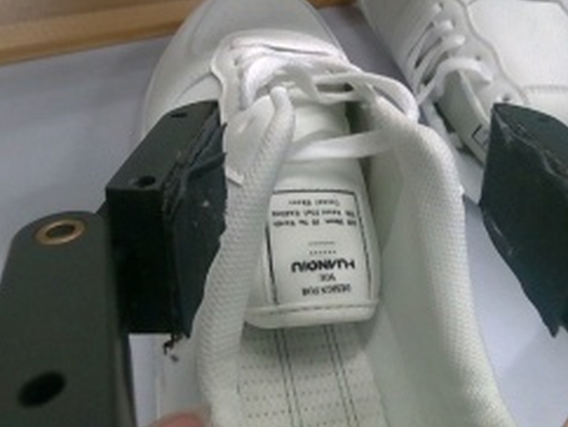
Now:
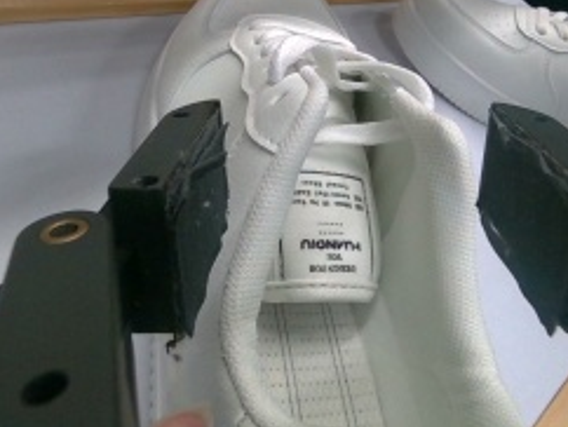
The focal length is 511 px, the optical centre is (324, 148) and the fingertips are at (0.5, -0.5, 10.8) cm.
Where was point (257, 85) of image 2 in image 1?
[230, 111]
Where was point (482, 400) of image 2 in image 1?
[482, 421]
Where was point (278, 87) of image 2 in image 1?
[247, 113]
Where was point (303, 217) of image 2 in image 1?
[293, 238]
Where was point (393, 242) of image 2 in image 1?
[390, 255]
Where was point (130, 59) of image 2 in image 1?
[123, 88]
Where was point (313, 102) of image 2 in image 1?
[275, 128]
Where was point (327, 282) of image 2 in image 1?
[321, 304]
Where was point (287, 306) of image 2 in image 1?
[286, 330]
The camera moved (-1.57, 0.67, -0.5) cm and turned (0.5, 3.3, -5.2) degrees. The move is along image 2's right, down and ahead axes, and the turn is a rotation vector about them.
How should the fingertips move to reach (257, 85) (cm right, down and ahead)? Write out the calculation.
Same point in image 1: (230, 111)
Lens distortion: small
Corrected for the turn = (230, 111) rotated by (-0.5, -3.3, 5.2) degrees = (203, 105)
Shift in x = 203 - 257 = -54 px
Pixels from centre = 203 - 324 = -121 px
Depth = (focal length * move right - pixels from centre * move ahead) / shift = (511 * (-1.57) - (-121) * (-0.5)) / (-54) = (-802.27 - 60.5) / (-54) = -862.77 / (-54) = 16.0 cm
Right of the camera = (x - centre x) * depth / focal length = (257 - 324) * 16.0 / 511 = -2.1 cm
Down from the camera = (y - centre y) * depth / focal length = (85 - 148) * 16.0 / 511 = -2.0 cm
Offset = (right, down, depth) - fingertips = (-2.1, -2.0, 16.0) - (0.5, -0.5, 10.8) = (-2.6, -1.5, 5.2) cm
Between the fingers? no
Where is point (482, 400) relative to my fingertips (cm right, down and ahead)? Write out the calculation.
Same point in image 1: (482, 421)
Lens distortion: small
Corrected for the turn = (482, 421) rotated by (-0.5, -3.3, 5.2) degrees = (426, 434)
Shift in x = 426 - 482 = -56 px
Pixels from centre = 426 - 324 = 102 px
Depth = (focal length * move right - pixels from centre * move ahead) / shift = (511 * (-1.57) - 102 * (-0.5)) / (-56) = (-802.27 - (-51)) / (-56) = -751.27 / (-56) = 13.4 cm
Right of the camera = (x - centre x) * depth / focal length = (482 - 324) * 13.4 / 511 = 4.1 cm
Down from the camera = (y - centre y) * depth / focal length = (400 - 148) * 13.4 / 511 = 6.6 cm
Offset = (right, down, depth) - fingertips = (4.1, 6.6, 13.4) - (0.5, -0.5, 10.8) = (3.6, 7.1, 2.6) cm
Between the fingers? no
